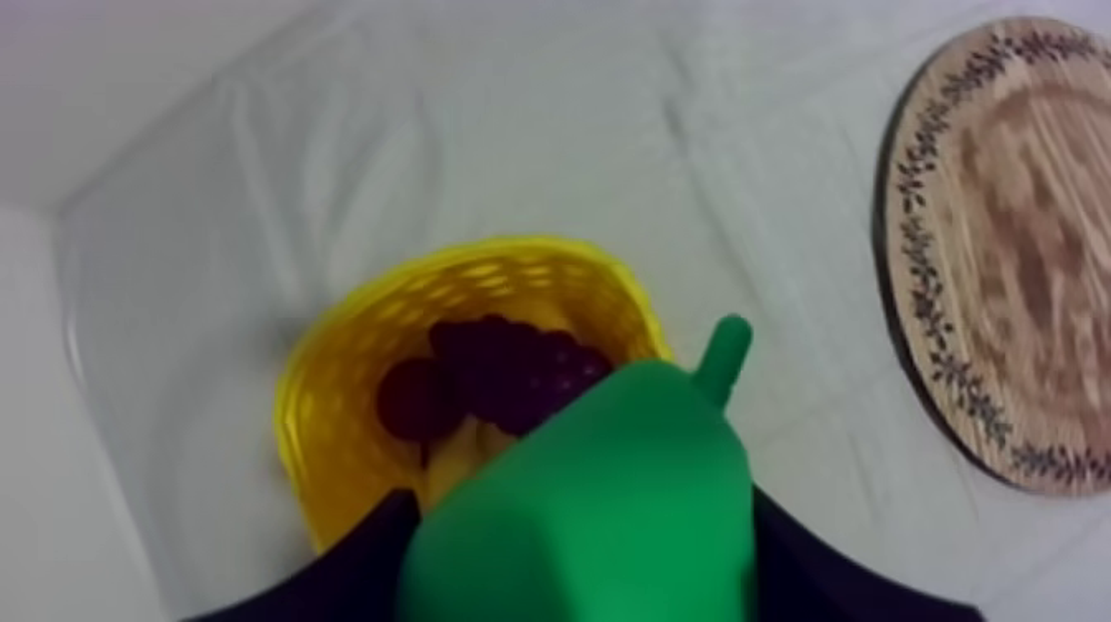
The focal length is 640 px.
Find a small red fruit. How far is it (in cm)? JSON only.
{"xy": [410, 401], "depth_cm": 34.9}
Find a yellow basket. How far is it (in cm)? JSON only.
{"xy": [314, 389], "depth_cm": 30.3}
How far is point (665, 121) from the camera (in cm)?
37.3
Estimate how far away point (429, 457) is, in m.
0.36
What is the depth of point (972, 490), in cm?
33.9
